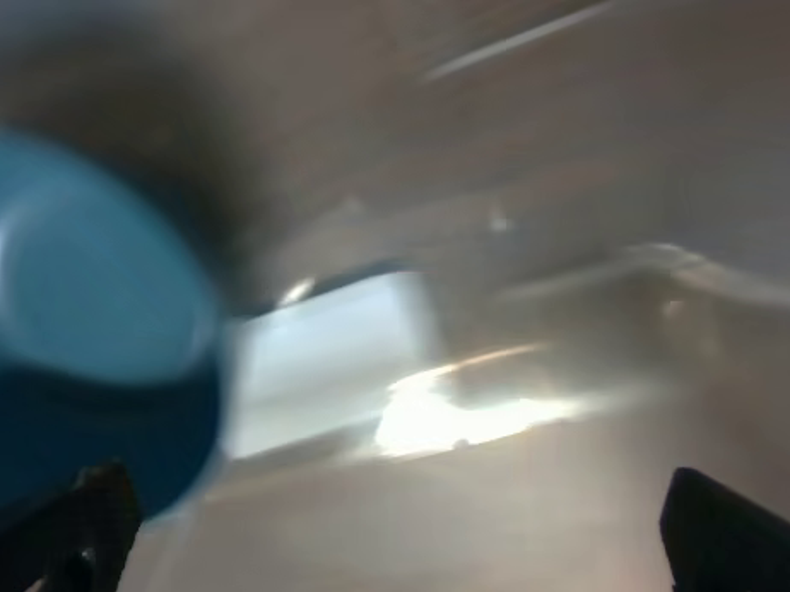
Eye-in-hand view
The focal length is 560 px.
Looking down from my wrist, is the dark teal bowl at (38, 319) off to my left? -> yes
What's the forward offset of the dark teal bowl from the fingertips along the tool axis? -> 0.167 m
